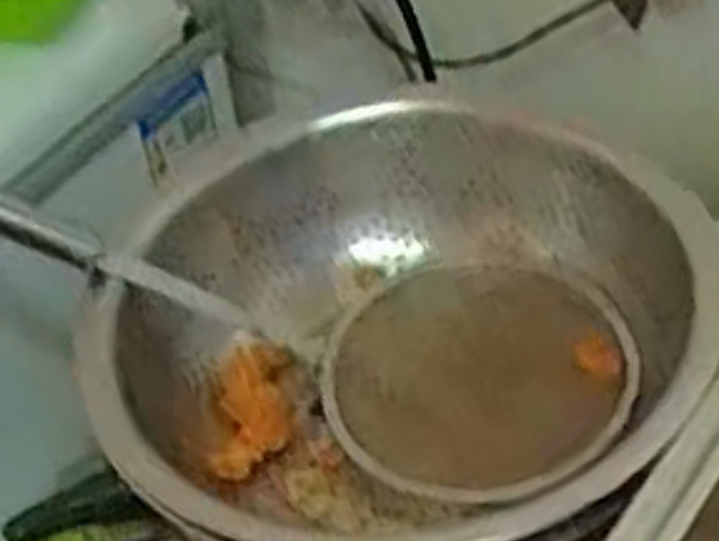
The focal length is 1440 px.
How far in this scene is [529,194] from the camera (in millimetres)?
698

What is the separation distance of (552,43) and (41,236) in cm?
34.7

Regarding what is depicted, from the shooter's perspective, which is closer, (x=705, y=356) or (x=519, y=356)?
(x=705, y=356)

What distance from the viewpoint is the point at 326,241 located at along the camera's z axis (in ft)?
2.37

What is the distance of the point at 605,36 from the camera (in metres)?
0.84

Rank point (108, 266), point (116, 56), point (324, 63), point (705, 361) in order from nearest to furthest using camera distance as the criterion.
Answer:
point (705, 361) → point (108, 266) → point (116, 56) → point (324, 63)

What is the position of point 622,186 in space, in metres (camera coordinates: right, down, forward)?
(0.122, -0.039, 0.667)

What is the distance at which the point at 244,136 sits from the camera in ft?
2.36

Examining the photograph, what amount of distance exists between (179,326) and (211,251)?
1.96 inches

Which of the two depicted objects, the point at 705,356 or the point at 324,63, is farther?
the point at 324,63

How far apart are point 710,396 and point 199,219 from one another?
0.28 metres

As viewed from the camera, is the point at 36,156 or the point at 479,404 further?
the point at 36,156

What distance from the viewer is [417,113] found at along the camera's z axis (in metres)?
0.71

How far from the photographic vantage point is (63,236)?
643mm

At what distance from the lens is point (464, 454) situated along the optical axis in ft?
2.15

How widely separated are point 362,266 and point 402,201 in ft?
0.13

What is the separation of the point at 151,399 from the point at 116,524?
10.48 inches

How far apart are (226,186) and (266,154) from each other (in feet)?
0.09

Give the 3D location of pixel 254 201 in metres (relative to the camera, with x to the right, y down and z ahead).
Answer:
(-0.051, -0.033, 0.709)

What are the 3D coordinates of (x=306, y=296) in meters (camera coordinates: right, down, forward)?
(-0.025, 0.013, 0.696)

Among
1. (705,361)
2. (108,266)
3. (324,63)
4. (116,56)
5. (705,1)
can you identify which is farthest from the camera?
(324,63)

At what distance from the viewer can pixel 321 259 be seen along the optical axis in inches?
28.51

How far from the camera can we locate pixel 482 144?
0.71 meters
